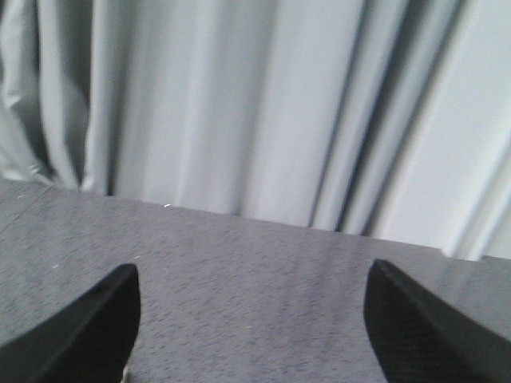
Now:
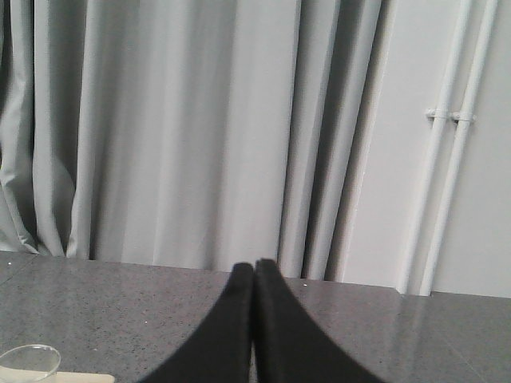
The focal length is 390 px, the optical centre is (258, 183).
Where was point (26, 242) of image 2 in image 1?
[37, 172]
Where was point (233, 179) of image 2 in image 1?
[271, 117]
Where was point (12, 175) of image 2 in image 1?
[17, 96]
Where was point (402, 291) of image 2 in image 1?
[449, 254]
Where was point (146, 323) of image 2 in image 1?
[168, 282]
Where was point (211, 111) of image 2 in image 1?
[251, 30]
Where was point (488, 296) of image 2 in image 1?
out of view
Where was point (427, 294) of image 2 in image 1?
[478, 258]
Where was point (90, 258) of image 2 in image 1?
[108, 193]
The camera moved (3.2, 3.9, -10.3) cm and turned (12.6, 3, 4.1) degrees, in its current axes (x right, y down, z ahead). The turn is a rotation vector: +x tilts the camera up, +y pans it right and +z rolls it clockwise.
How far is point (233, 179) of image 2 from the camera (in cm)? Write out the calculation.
Match in image 1: (271, 117)
Lens distortion: small
Corrected for the turn = (271, 117) rotated by (-12.6, -3, -4.1) degrees = (249, 203)
Parallax in y = 203 - 179 = 24 px
Pixels from centre = 203 - 183 = 20 px
Depth = (focal length · move down - pixels from centre · move ahead) / parallax = (390 · 3.9 - 20 · (-10.3)) / 24 = (1521 - (-206)) / 24 = 1727 / 24 = 72.0 cm
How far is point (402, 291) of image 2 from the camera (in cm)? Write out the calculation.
Match in image 1: (449, 254)
Lens distortion: small
Corrected for the turn = (449, 254) rotated by (-12.6, -3, -4.1) degrees = (443, 331)
Parallax in x = 443 - 402 = 41 px
Pixels from centre = 443 - 258 = 185 px
Depth = (focal length · move right - pixels from centre · move ahead) / parallax = (390 · 3.2 - 185 · (-10.3)) / 41 = (1248 - (-1905.5)) / 41 = 3153.5 / 41 = 76.9 cm
